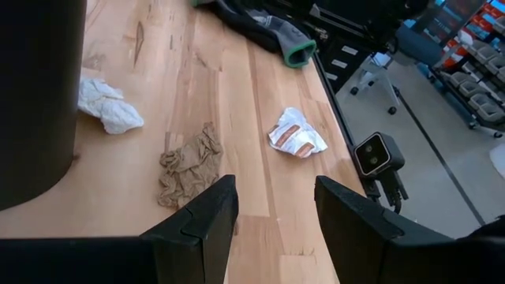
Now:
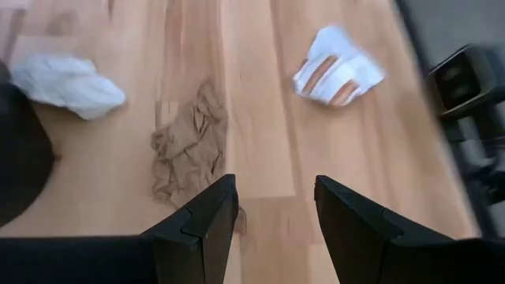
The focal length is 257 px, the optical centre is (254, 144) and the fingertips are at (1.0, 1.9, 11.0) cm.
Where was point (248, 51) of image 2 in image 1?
[237, 111]
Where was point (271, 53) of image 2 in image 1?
[253, 116]
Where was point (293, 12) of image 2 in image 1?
[268, 93]
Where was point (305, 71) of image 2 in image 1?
[277, 132]
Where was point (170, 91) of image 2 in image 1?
[177, 126]
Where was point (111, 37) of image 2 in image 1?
[135, 79]
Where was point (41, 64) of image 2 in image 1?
[88, 83]
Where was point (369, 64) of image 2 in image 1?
[319, 136]
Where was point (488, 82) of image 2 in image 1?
[391, 153]
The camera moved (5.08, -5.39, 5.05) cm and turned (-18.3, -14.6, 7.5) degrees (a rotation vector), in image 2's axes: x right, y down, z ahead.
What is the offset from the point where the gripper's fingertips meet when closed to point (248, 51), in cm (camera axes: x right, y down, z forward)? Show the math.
Match in image 1: (237, 111)
Lens distortion: small
With the camera's turn undone = (237, 111) rotated by (18.3, 14.6, -7.5) degrees = (295, 18)
Disparity in x = 295 - 248 = 47 px
Pixels from centre = 295 - 254 = 41 px
Depth = (focal length * move right - pixels from centre * move ahead) / disparity = (257 * 5.08 - 41 * 5.05) / 47 = (1305.56 - 207.05) / 47 = 1098.51 / 47 = 23.4 cm
Right of the camera = (x - centre x) * depth / focal length = (248 - 254) * 23.4 / 257 = -0.5 cm
Down from the camera = (y - centre y) * depth / focal length = (51 - 144) * 23.4 / 257 = -8.5 cm
From the fingertips = (right, down, depth) - fingertips = (-0.5, -8.5, 23.4) - (1.0, 1.9, 11.0) = (-1.5, -10.4, 12.4) cm
Between the fingers? no
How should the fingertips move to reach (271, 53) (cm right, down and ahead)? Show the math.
Match in image 1: (253, 116)
Lens distortion: small
With the camera's turn undone = (253, 116) rotated by (18.3, 14.6, -7.5) degrees = (313, 20)
Disparity in x = 313 - 271 = 42 px
Pixels from centre = 313 - 254 = 59 px
Depth = (focal length * move right - pixels from centre * move ahead) / disparity = (257 * 5.08 - 59 * 5.05) / 42 = (1305.56 - 297.95) / 42 = 1007.61 / 42 = 24.0 cm
Right of the camera = (x - centre x) * depth / focal length = (271 - 254) * 24.0 / 257 = 1.6 cm
Down from the camera = (y - centre y) * depth / focal length = (53 - 144) * 24.0 / 257 = -8.5 cm
From the fingertips = (right, down, depth) - fingertips = (1.6, -8.5, 24.0) - (1.0, 1.9, 11.0) = (0.6, -10.4, 13.0) cm
Between the fingers? no
